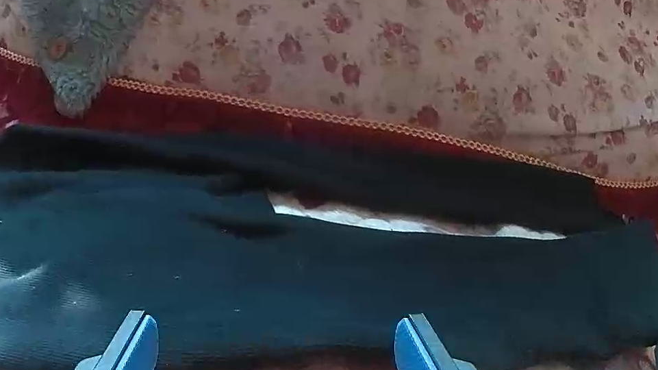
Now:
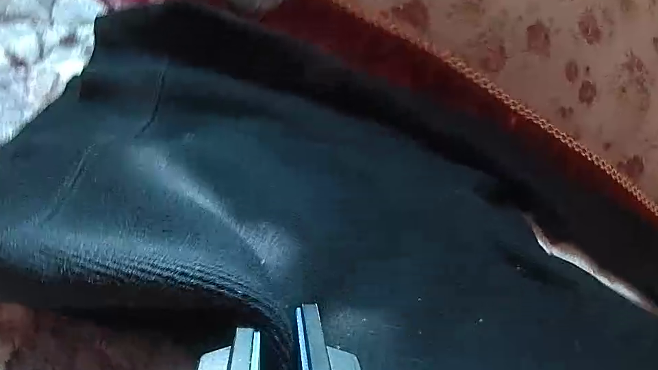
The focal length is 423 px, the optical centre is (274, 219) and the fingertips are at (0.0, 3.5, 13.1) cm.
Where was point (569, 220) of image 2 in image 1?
[332, 184]
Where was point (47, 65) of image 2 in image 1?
out of view
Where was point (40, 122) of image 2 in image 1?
out of view
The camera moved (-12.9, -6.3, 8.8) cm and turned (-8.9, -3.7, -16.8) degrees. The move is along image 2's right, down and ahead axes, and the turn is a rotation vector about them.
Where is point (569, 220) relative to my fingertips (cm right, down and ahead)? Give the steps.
Same point in image 1: (332, 184)
Lens distortion: too large to triangulate
Depth ≈ 23.0 cm
Right of the camera ≈ 19.4 cm
Down from the camera ≈ 0.0 cm
From the fingertips = (right, down, depth) - fingertips = (19.4, 0.0, 23.0) - (0.0, 3.5, 13.1) = (19.4, -3.5, 9.9) cm
Would closing now pinch that exact spot? no
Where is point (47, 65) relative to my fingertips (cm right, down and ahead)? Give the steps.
Same point in image 1: out of view, so can't triangulate
Depth ≈ 25.8 cm
Right of the camera ≈ -16.4 cm
Down from the camera ≈ -11.1 cm
From the fingertips = (right, down, depth) - fingertips = (-16.4, -11.1, 25.8) - (0.0, 3.5, 13.1) = (-16.4, -14.6, 12.7) cm
Would closing now pinch that exact spot? no
